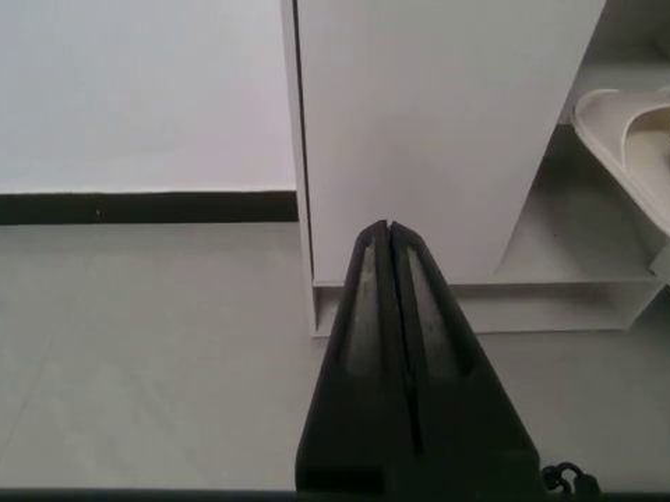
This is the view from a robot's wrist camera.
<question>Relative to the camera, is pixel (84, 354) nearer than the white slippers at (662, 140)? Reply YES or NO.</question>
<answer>NO</answer>
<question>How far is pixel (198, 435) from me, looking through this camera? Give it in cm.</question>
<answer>55.3 cm</answer>
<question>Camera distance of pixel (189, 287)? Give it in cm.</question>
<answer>68.6 cm</answer>
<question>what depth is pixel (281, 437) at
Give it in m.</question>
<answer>0.551 m</answer>
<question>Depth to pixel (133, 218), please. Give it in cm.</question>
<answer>74.8 cm</answer>
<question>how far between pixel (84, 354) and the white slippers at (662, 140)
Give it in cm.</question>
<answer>71.4 cm</answer>
